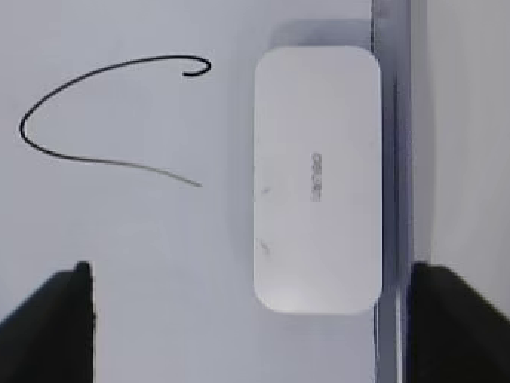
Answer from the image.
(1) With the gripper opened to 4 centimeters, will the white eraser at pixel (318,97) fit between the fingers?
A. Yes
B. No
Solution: B
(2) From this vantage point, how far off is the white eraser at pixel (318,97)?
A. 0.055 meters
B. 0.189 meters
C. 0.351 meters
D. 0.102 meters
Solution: C
